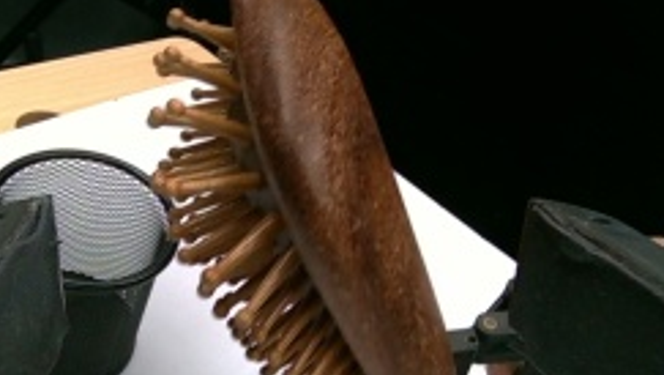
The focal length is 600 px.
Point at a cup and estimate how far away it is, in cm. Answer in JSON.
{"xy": [116, 244], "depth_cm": 32.3}
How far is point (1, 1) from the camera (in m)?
0.973
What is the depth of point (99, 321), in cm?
27.5
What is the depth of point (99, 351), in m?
0.297
